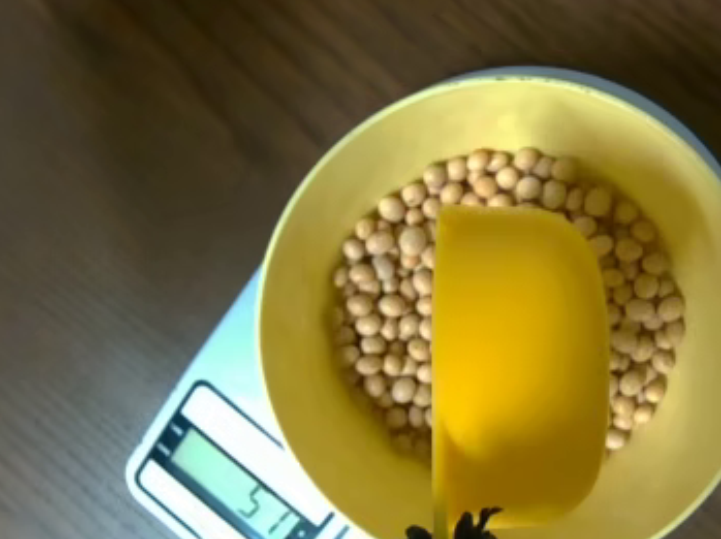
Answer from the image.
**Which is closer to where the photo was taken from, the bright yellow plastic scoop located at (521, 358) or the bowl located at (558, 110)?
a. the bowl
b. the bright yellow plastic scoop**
b

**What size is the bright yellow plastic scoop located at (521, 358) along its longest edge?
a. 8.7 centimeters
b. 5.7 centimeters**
b

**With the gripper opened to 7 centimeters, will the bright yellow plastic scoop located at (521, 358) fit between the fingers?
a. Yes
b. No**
a

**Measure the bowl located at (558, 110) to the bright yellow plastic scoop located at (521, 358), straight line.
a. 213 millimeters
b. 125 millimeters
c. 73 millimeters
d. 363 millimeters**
c

